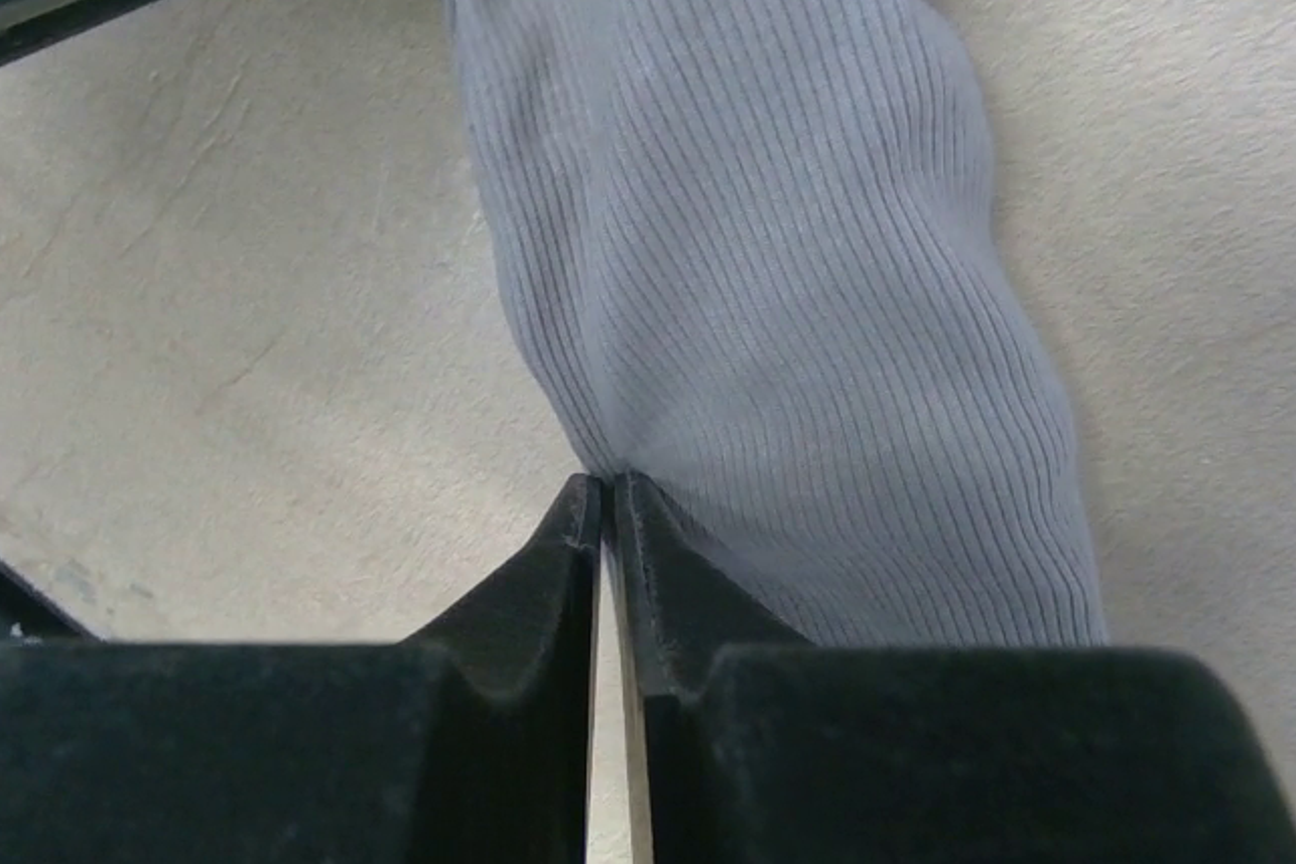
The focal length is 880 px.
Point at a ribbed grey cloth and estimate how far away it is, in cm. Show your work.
Location: (724, 97)
Endpoints: (527, 359), (989, 236)
Apparent size = sqrt((989 - 527)**2 + (359 - 236)**2) = 478 px
Actual size ~ 7.1 cm
Distance = focal length * actual size / apparent size = 880 * 7.1 / 478 = 13.1 cm
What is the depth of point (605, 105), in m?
0.128
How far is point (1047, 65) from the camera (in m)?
0.113
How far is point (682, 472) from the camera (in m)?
0.141
